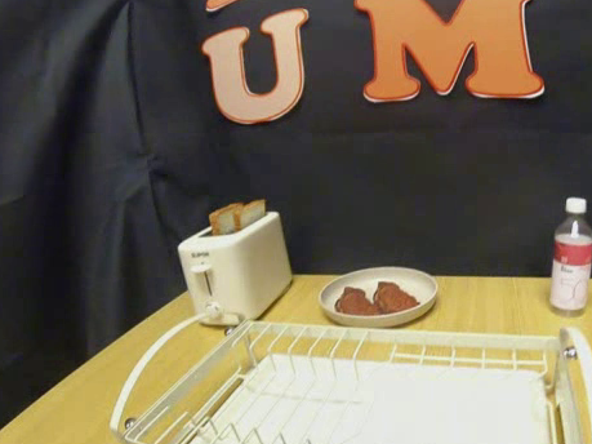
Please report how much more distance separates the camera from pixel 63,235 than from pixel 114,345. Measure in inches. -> Just about 8.0in.
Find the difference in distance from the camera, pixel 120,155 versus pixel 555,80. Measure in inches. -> Close to 13.5in.
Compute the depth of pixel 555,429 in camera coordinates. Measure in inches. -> Somewhere near 10.9in.
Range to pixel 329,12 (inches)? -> Depth: 30.9in.
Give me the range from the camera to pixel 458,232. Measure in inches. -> Pixel 458,232 sits about 30.1in away.
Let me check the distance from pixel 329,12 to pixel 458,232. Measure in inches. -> Roughly 23.2in.
